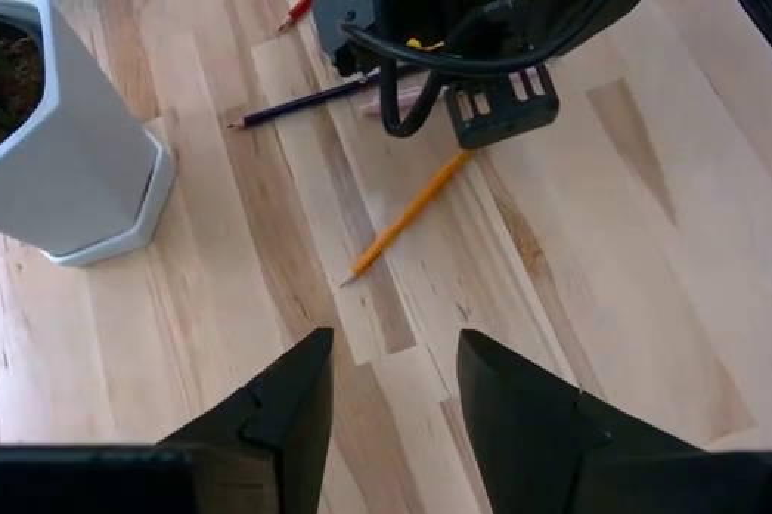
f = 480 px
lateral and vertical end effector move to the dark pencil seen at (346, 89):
Left: 2.3 cm and up: 6.1 cm.
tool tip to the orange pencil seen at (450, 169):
26.9 cm.
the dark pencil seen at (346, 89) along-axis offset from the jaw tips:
31.1 cm.
